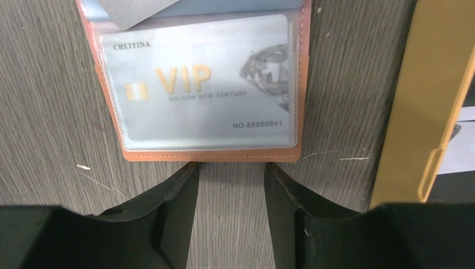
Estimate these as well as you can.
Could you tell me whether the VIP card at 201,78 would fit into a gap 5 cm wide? no
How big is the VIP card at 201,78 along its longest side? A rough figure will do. Around 9 cm long.
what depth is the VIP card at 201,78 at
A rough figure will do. Roughly 12 cm from the viewpoint.
